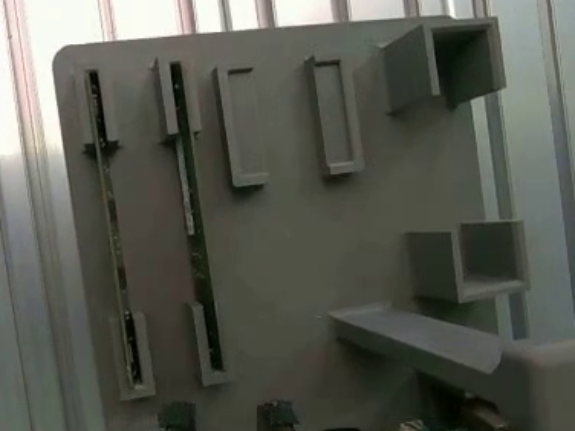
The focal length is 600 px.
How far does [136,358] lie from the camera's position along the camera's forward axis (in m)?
0.253

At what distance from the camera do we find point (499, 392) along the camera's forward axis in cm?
18.6

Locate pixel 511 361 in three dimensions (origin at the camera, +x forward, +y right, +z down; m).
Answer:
(0.181, 0.064, 0.042)

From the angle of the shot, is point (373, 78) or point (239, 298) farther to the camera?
point (373, 78)

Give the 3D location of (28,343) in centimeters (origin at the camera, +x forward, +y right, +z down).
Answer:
(26.3, -11.9, 5.9)

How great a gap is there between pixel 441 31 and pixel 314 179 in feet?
0.286

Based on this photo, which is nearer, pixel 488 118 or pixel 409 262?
pixel 409 262

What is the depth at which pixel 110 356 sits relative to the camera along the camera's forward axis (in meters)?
0.267

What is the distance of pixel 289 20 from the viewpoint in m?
0.306

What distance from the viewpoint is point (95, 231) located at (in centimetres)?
26.7

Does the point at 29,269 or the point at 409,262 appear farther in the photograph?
the point at 409,262

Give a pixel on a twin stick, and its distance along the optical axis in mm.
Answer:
[110, 228], 260 mm

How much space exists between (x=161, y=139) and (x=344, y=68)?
0.094 meters

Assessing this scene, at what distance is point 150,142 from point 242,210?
0.053 meters

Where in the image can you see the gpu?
(193, 220)

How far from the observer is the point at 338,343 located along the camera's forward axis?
30.1 cm

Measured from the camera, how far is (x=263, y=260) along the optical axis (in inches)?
11.40

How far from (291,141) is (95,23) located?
108mm

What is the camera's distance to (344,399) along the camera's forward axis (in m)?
0.301

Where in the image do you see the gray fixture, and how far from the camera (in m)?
(331, 243), 0.301 m
